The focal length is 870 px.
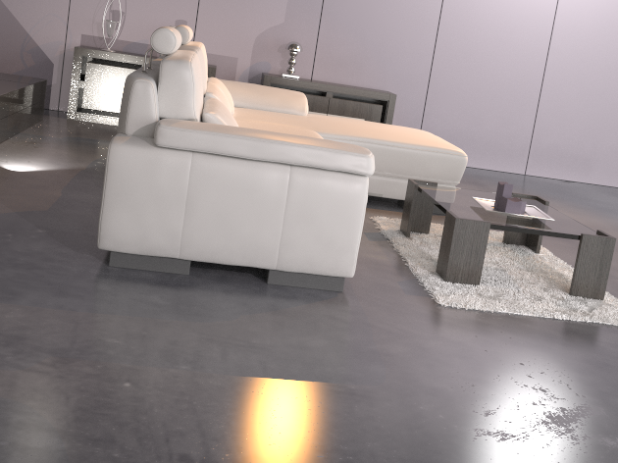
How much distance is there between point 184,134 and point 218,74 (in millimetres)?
4227

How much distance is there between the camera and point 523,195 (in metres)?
4.43

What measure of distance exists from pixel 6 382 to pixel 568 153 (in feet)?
20.8

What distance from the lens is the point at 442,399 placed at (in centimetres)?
238

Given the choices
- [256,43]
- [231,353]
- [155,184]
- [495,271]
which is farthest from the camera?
[256,43]

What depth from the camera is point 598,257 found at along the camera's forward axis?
11.8 feet

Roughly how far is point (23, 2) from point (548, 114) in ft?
14.7

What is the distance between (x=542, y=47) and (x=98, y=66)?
12.2 ft

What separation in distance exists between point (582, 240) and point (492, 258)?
59cm

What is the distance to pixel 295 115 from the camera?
5.41 meters

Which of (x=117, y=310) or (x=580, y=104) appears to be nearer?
(x=117, y=310)

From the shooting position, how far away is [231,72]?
713 centimetres

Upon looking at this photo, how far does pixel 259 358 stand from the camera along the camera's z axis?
2.48 metres

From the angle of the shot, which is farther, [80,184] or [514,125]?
[514,125]

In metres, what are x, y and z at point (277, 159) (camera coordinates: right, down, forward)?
(-0.11, -0.25, 3.06)

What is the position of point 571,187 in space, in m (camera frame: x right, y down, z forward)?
(2.21, -0.37, 7.22)

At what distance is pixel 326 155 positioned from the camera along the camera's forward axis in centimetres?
308

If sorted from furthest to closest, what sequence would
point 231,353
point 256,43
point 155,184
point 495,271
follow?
1. point 256,43
2. point 495,271
3. point 155,184
4. point 231,353

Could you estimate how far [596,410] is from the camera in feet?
8.10

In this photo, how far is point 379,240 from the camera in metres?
4.17

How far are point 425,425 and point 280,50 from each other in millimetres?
5327

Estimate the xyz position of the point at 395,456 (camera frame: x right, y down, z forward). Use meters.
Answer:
(0.20, 0.51, 2.02)

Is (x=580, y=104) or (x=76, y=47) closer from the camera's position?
(x=76, y=47)
